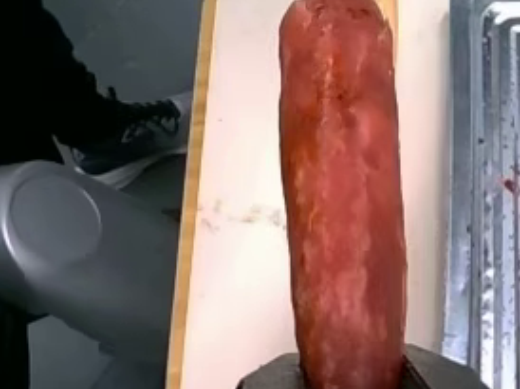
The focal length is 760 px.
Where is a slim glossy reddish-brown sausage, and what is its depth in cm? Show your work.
Location: (336, 46)
Edges: (300, 352), (403, 346)
Size in the image = sqrt((403 - 300)^2 + (352 - 346)^2) = 103 px
Real size: about 1.2 cm
Depth = focal length * real size / size in the image = 760 * 1.2 / 103 = 8.9 cm
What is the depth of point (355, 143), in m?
0.091
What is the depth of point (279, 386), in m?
0.084
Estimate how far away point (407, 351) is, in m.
0.092
